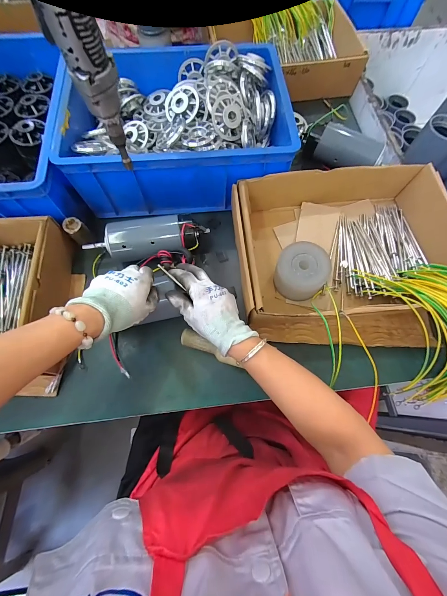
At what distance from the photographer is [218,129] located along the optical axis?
49.7 centimetres

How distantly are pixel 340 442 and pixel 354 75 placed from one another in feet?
2.739

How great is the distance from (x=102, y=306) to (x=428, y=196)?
0.581 metres

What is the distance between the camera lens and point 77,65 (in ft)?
0.775

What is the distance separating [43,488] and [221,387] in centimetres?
100.2

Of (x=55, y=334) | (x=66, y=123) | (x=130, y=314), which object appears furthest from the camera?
(x=66, y=123)

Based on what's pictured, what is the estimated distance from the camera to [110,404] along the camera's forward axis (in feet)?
1.365

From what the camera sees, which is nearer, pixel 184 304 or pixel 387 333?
pixel 184 304

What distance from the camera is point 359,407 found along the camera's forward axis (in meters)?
0.515

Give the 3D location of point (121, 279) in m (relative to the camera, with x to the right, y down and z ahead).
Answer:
(-0.138, -0.025, 0.351)

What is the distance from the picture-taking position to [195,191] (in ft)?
1.659

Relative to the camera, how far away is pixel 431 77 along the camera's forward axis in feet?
2.795

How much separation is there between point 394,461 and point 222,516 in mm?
190

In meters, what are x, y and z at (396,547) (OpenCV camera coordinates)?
(0.134, 0.194, 0.201)

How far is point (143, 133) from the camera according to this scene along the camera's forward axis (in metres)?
0.526

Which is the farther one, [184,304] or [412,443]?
[412,443]

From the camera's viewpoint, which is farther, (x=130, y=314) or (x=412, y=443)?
(x=412, y=443)

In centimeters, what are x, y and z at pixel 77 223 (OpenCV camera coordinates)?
(-26.9, -13.7, 47.6)

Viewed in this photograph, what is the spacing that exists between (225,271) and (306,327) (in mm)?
187

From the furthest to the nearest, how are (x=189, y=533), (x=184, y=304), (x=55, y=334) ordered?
(x=184, y=304)
(x=55, y=334)
(x=189, y=533)

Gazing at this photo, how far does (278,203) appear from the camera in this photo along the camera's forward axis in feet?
1.783

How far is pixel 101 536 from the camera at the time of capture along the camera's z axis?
0.202m

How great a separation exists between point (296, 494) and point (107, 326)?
0.267 meters
